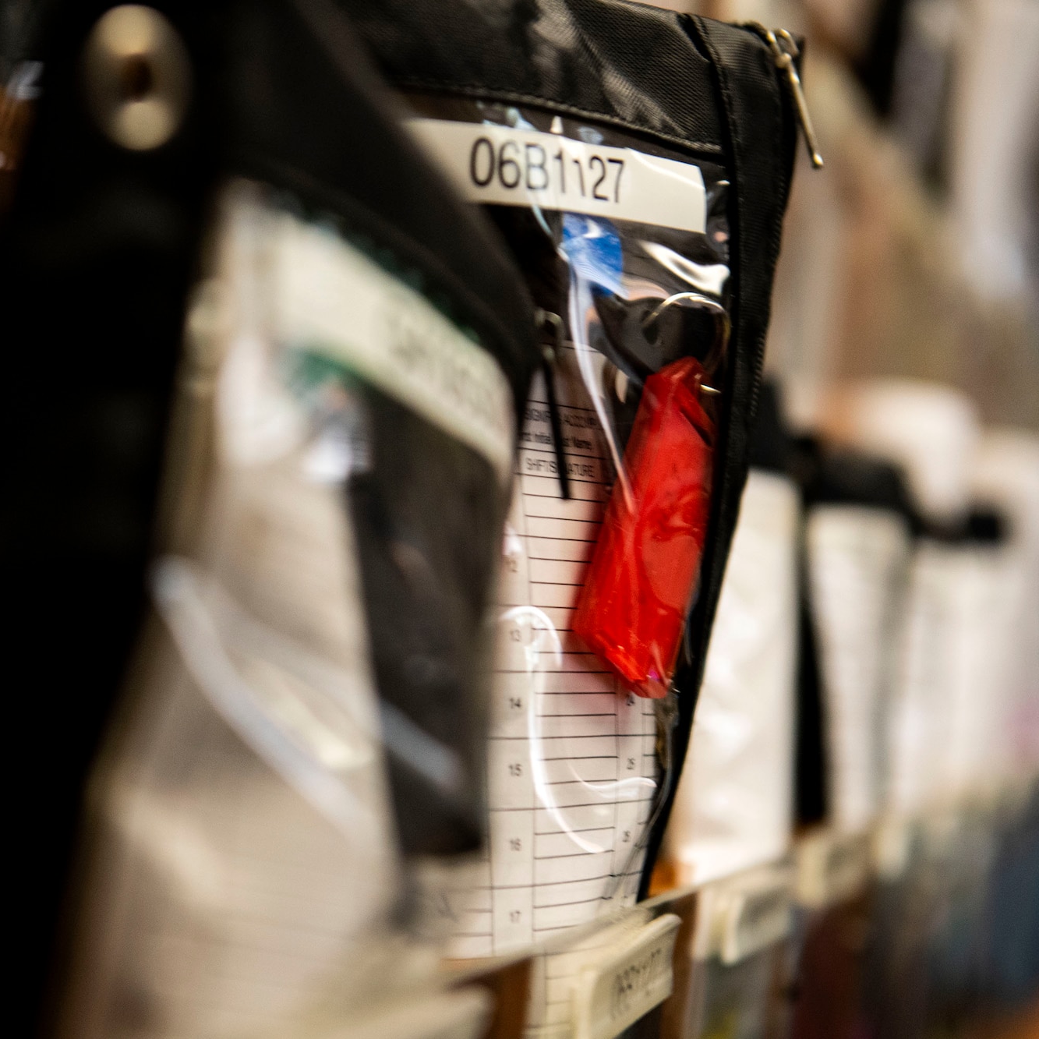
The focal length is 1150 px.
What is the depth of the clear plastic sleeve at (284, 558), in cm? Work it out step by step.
Edges: (263, 186), (209, 1036)
Actual size ≈ 17.7 cm
Size in pixels = sqrt((263 - 209)^2 + (1036 - 186)^2) = 852 px
Distance = focal length * actual size / size in pixels = 1150 * 17.7 / 852 = 23.9 cm
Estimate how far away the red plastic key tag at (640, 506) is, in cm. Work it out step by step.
Edges: (692, 356), (617, 673)
Actual size ≈ 10.9 cm
Size in pixels = sqrt((692 - 617)^2 + (673 - 356)^2) = 326 px
Distance = focal length * actual size / size in pixels = 1150 * 10.9 / 326 = 38.5 cm
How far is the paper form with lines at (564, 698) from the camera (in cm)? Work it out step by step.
Edges: (572, 372), (495, 955)
Actual size ≈ 18.8 cm
Size in pixels = sqrt((572 - 495)^2 + (955 - 372)^2) = 588 px
Distance = focal length * actual size / size in pixels = 1150 * 18.8 / 588 = 36.8 cm
